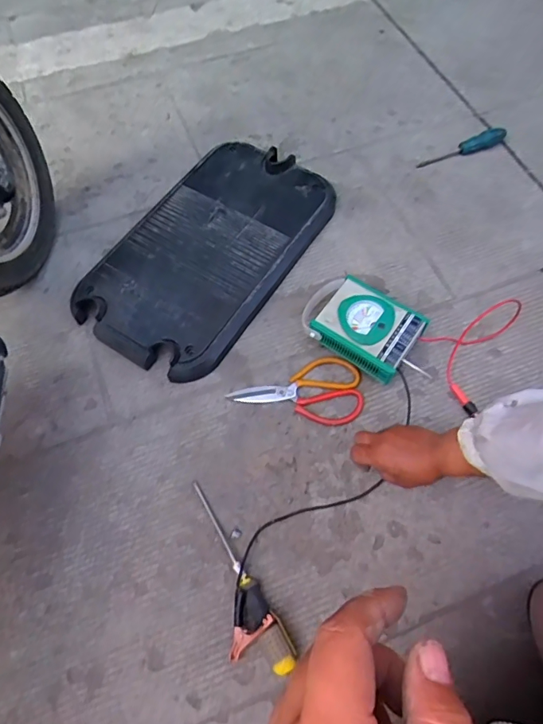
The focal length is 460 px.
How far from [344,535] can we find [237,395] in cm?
25.2

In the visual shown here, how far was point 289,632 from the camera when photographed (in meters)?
0.568

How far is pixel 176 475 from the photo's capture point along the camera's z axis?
654 millimetres

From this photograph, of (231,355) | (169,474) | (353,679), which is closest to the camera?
(353,679)

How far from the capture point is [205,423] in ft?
2.233

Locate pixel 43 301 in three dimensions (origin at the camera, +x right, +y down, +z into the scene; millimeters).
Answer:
(-388, -104, 780)

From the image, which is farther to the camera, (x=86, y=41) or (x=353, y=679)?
(x=86, y=41)

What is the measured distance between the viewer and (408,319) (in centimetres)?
68.4

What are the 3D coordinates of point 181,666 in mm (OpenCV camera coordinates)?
(-110, 370, 557)

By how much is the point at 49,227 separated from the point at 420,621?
83.8 cm

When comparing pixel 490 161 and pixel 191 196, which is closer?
pixel 191 196

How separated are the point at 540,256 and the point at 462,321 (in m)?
0.221

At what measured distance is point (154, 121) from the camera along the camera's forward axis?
3.169 feet

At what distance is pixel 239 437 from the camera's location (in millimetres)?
680

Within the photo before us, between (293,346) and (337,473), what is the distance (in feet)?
0.702

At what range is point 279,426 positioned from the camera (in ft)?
2.254

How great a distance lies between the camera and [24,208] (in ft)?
2.572

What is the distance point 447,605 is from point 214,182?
2.485 feet

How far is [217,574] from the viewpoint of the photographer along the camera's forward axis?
1.974ft

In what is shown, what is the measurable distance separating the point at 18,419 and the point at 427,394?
61.8cm

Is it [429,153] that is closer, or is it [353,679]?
[353,679]

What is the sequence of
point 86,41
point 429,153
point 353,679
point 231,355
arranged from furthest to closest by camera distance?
point 86,41 → point 429,153 → point 231,355 → point 353,679

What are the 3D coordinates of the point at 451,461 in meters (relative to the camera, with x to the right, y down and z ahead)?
(0.210, 0.116, 0.535)
